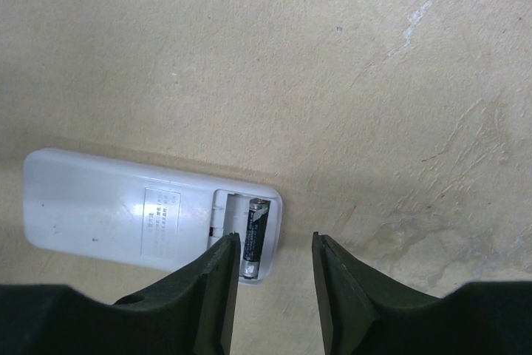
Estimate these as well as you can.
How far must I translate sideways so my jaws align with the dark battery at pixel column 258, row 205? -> 9 mm to the left
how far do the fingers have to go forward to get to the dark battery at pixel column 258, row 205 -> About 20 mm
